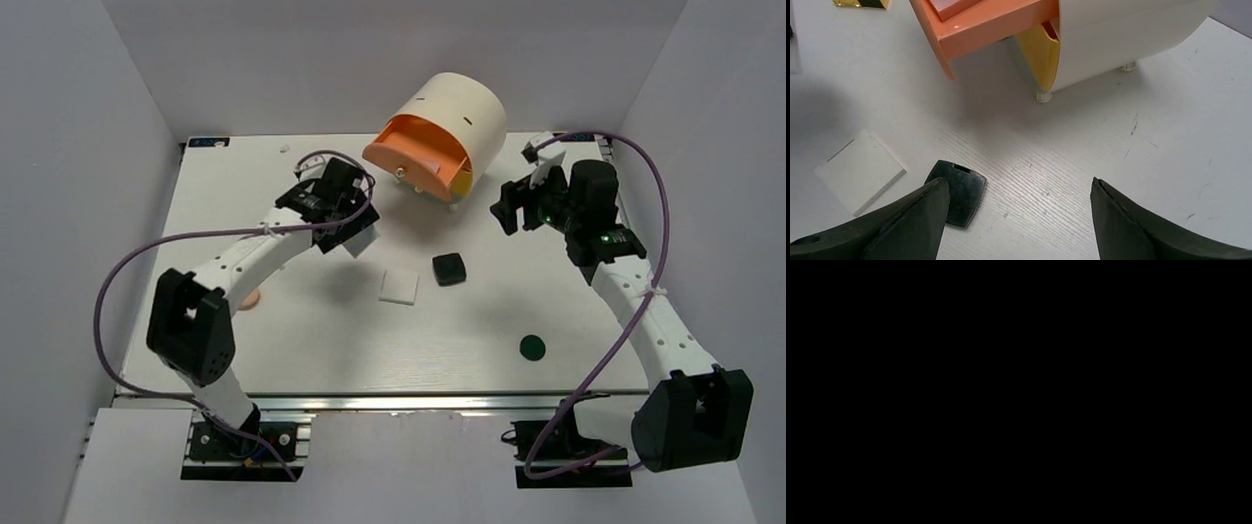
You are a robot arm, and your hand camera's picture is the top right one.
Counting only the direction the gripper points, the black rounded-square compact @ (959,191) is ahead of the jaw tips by 0.109 m.
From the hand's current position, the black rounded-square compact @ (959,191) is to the left.
